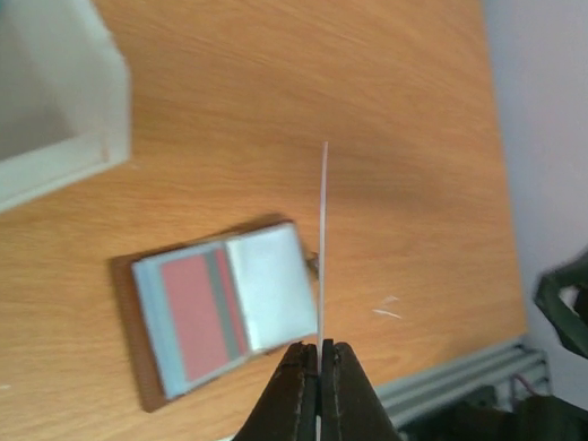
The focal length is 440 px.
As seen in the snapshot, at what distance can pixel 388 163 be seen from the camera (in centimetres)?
51.8

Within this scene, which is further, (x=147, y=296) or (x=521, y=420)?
(x=521, y=420)

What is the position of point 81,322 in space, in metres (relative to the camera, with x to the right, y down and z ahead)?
(-0.131, 0.063, 0.282)

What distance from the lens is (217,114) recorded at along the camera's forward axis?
14.55 inches

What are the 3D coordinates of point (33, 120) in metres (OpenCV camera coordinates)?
(-0.159, -0.061, 0.276)

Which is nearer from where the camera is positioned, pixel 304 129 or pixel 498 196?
pixel 304 129

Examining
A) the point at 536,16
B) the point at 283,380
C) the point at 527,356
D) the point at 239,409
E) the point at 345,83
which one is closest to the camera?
the point at 283,380

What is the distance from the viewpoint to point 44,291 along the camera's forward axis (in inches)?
10.67

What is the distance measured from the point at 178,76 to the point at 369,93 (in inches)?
9.70

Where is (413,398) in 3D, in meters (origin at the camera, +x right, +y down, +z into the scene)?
(0.134, 0.199, 0.491)

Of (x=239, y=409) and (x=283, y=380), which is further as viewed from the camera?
(x=239, y=409)

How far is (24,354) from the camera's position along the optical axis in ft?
0.854

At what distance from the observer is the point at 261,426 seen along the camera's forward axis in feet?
0.202

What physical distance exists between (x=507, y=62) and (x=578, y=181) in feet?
0.842

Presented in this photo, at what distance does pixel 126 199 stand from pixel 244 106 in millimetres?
137

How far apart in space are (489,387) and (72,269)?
54.0 cm

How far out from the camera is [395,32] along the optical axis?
573 mm

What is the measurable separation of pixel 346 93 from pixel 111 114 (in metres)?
0.294

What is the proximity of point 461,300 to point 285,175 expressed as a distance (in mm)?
327

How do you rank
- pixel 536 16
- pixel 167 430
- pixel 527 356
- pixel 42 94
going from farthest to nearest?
pixel 536 16 > pixel 527 356 > pixel 167 430 > pixel 42 94

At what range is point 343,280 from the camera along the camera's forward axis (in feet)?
1.445

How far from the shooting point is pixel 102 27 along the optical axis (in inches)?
9.25

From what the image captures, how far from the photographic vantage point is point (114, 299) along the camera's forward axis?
0.973ft
